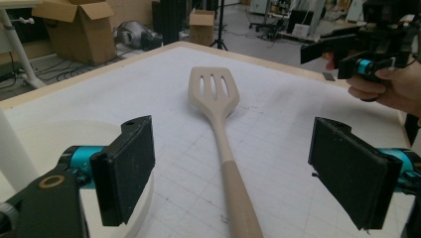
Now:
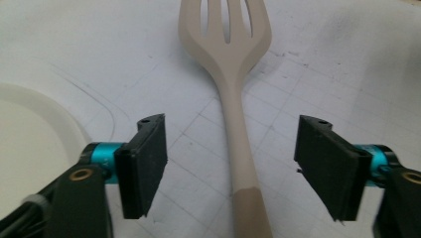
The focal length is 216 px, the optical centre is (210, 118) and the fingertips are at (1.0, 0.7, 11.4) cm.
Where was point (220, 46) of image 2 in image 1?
[211, 101]
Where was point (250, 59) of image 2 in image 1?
[228, 108]
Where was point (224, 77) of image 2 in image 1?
[214, 116]
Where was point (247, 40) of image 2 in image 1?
[226, 98]
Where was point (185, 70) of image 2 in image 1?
[191, 116]
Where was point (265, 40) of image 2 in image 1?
[236, 98]
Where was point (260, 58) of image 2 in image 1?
[234, 107]
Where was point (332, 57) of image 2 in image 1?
[277, 108]
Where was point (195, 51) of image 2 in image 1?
[197, 104]
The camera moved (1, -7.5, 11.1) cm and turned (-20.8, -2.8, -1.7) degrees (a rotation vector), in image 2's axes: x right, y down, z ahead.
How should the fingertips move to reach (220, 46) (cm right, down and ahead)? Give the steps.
Match in image 1: (211, 101)
Lens distortion: small
Corrected for the turn = (211, 101) rotated by (20.8, 2.8, 1.7) degrees = (224, 16)
Disparity in y = 16 - 46 = -30 px
Pixels from centre = 16 - 118 = -102 px
Depth = (focal length · move down - pixels from centre · move ahead) / disparity = (216 · (-7.5) - (-102) · 11.1) / (-30) = (-1620 - (-1132.2)) / (-30) = -487.8 / (-30) = 16.3 cm
Right of the camera = (x - centre x) · depth / focal length = (220 - 210) · 16.3 / 216 = 0.8 cm
Down from the camera = (y - centre y) · depth / focal length = (46 - 118) · 16.3 / 216 = -5.4 cm
Offset = (right, down, depth) - fingertips = (0.8, -5.4, 16.3) - (1.0, 0.7, 11.4) = (-0.2, -6.1, 4.9) cm
If I closed now, would that point be between the fingertips? no
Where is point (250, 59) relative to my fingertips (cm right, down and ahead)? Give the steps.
Match in image 1: (228, 108)
Lens distortion: small
Corrected for the turn = (228, 108) rotated by (20.8, 2.8, 1.7) degrees = (242, 25)
Disparity in y = 25 - 59 = -34 px
Pixels from centre = 25 - 118 = -93 px
Depth = (focal length · move down - pixels from centre · move ahead) / disparity = (216 · (-7.5) - (-93) · 11.1) / (-34) = (-1620 - (-1032.3)) / (-34) = -587.7 / (-34) = 17.3 cm
Right of the camera = (x - centre x) · depth / focal length = (250 - 210) · 17.3 / 216 = 3.2 cm
Down from the camera = (y - centre y) · depth / focal length = (59 - 118) · 17.3 / 216 = -4.7 cm
Offset = (right, down, depth) - fingertips = (3.2, -4.7, 17.3) - (1.0, 0.7, 11.4) = (2.2, -5.4, 5.9) cm
If I closed now, would that point be between the fingertips? no
